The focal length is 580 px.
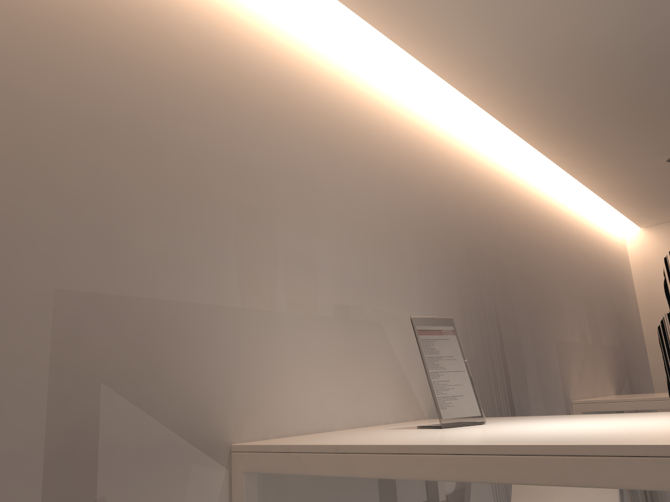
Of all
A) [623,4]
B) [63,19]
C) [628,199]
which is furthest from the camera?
[628,199]

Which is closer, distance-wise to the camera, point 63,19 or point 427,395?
point 63,19

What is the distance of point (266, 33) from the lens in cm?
201

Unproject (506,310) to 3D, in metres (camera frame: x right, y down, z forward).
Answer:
(0.91, 0.32, 3.09)

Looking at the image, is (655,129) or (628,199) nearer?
(655,129)

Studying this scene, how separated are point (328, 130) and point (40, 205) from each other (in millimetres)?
1152

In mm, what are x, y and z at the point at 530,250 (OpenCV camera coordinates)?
(1199, -2, 3562)

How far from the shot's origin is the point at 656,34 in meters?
2.46

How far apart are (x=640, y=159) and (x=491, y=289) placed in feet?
5.51

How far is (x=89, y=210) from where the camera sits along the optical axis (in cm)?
136

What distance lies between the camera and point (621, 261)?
17.5 ft

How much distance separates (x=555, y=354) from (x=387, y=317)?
1.79 meters

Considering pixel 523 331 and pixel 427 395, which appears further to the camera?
pixel 523 331

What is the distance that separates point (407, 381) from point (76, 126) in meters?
1.48

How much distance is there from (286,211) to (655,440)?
1.24 meters

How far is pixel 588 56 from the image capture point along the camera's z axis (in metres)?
2.59

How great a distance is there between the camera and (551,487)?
2188mm

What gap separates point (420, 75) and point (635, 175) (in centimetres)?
215

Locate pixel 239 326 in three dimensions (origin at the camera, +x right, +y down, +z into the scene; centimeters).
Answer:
(-27, 21, 164)

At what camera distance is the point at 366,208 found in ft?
7.42

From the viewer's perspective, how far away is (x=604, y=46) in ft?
8.26

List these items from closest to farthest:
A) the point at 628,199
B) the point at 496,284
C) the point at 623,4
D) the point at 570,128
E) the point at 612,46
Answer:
the point at 623,4 → the point at 612,46 → the point at 496,284 → the point at 570,128 → the point at 628,199

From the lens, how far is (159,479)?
53.4 inches
